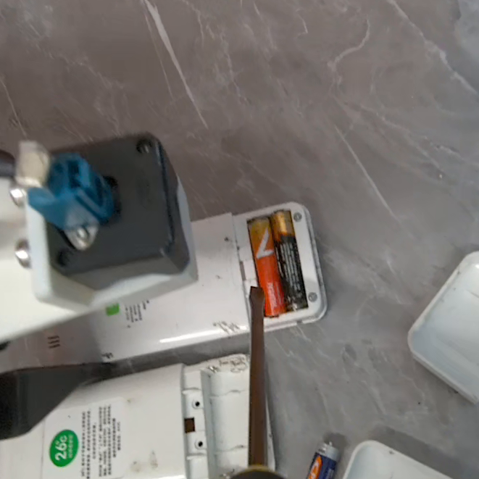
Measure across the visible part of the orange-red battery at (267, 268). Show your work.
Real span ~ 4.5 cm
Opposite edges: (257, 217), (276, 315)
Span in the image = sqrt((276 - 257)**2 + (315 - 217)**2) = 100 px
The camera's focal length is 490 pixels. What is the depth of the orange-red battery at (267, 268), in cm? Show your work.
Distance = focal length * real span / span in the image = 490 * 4.5 / 100 = 22.1 cm
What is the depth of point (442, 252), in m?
0.231
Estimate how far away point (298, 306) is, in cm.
22.7
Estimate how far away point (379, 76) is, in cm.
28.1
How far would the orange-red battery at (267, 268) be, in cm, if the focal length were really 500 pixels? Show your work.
Distance = focal length * real span / span in the image = 500 * 4.5 / 100 = 22.5 cm
